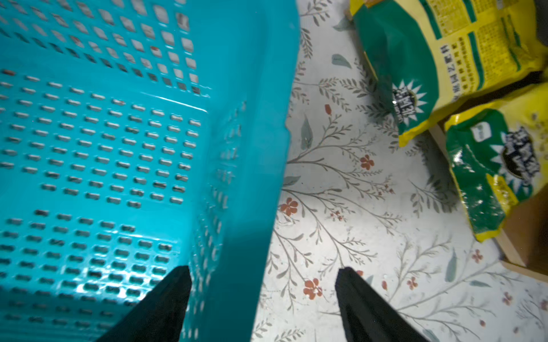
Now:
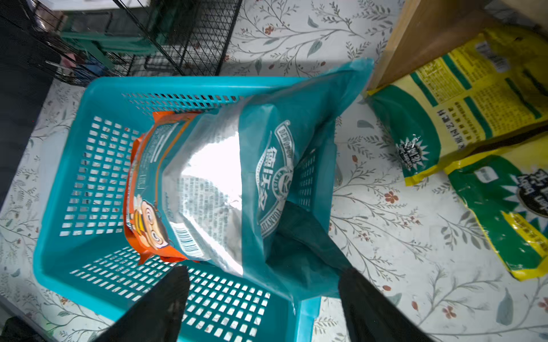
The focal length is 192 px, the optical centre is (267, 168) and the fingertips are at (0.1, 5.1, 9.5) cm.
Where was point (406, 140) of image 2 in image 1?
[400, 84]
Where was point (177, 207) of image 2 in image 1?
out of view
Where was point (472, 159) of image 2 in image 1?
[470, 113]
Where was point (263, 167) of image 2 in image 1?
out of view
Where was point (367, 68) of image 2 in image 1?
out of view
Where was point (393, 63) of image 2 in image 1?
out of view
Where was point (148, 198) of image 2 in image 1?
out of view
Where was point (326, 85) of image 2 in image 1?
out of view
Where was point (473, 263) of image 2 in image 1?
[433, 228]
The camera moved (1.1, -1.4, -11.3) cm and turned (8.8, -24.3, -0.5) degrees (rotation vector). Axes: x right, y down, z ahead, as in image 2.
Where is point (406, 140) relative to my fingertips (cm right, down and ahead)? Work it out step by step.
Match in image 1: (400, 84)
Lens distortion: small
With the camera's turn undone = (400, 84) rotated by (-8.8, 24.3, 0.5) degrees = (566, 84)
Parallax in x = 566 - 406 = 160 px
Pixels from centre = 566 - 267 = 299 px
Depth = (focal length * move right - pixels from centre * move ahead) / parallax = (192 * 1.1 - 299 * (-11.3)) / 160 = (211.2 - (-3378.7)) / 160 = 3589.9 / 160 = 22.4 cm
Right of the camera ~ 16.3 cm
Down from the camera ~ -3.1 cm
Offset = (right, down, depth) - fingertips = (16.3, -3.1, 22.4) - (0.1, 5.1, 9.5) = (16.2, -8.2, 12.9) cm
Between the fingers? no
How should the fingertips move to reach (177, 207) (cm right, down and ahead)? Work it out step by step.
Match in image 1: out of view, so can't triangulate
Depth ~ 16.1 cm
Right of the camera ~ -7.5 cm
Down from the camera ~ 3.1 cm
Offset = (right, down, depth) - fingertips = (-7.5, 3.1, 16.1) - (0.1, 5.1, 9.5) = (-7.6, -2.0, 6.6) cm
Between the fingers? no
